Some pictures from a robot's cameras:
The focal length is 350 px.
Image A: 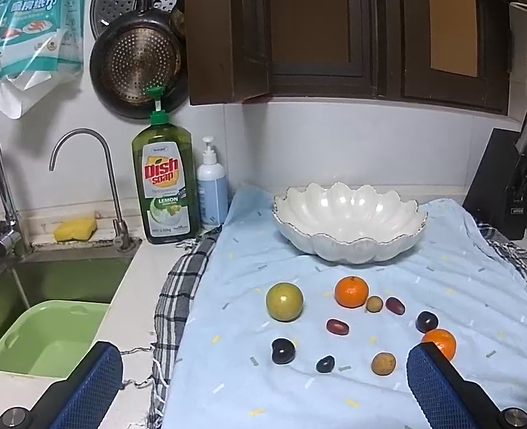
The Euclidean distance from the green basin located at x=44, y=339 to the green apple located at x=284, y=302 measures 59.7 centimeters.
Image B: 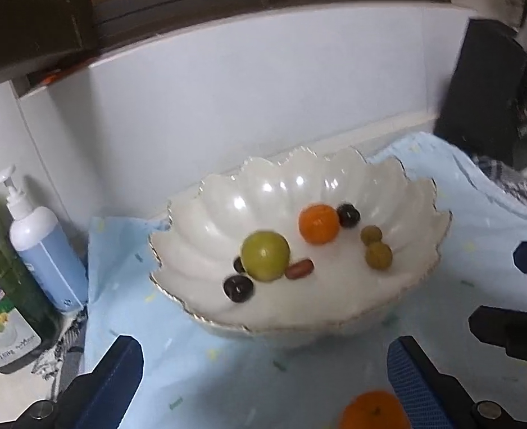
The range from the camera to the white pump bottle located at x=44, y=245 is 30.4 centimeters.
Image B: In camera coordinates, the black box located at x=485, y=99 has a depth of 41.2 centimeters.
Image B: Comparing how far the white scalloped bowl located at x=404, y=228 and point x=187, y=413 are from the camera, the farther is the white scalloped bowl located at x=404, y=228.
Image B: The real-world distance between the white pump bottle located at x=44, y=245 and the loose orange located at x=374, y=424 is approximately 33.6 centimeters.
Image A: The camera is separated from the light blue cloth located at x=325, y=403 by 29.8 centimeters.
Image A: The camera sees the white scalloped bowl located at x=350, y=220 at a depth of 70.2 centimeters.
